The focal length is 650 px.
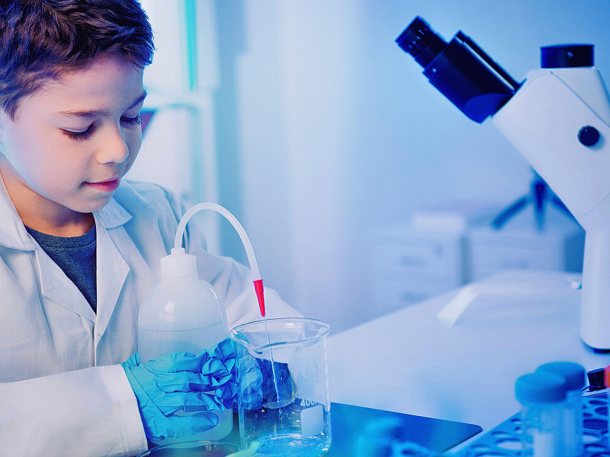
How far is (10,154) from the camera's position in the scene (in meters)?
0.81

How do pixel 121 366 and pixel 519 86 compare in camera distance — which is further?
pixel 519 86

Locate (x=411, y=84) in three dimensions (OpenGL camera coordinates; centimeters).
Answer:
(40, 54, -243)

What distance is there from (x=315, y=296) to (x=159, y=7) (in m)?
1.41

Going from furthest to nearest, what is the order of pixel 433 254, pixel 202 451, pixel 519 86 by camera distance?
pixel 433 254 > pixel 519 86 > pixel 202 451

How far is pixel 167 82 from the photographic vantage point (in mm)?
2819

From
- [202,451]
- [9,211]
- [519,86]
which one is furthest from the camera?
[519,86]

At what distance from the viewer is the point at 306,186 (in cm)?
278

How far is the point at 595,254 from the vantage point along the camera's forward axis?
987 mm

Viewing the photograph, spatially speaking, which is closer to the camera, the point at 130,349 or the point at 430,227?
the point at 130,349

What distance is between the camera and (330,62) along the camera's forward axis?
2.63 m

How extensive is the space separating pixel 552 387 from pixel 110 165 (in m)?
0.55

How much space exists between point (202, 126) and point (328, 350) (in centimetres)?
196

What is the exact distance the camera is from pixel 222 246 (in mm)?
2880

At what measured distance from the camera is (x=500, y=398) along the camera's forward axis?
818mm

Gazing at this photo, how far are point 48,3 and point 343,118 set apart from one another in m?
1.92

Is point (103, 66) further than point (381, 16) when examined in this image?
No

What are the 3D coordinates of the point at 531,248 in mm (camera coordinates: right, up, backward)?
(742, -64, -2107)

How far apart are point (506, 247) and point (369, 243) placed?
56cm

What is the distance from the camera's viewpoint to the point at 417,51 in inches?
41.7

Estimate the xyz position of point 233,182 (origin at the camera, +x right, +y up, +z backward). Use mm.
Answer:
(-315, 204, -2880)

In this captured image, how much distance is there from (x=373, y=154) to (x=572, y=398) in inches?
79.4

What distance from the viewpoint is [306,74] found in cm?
272
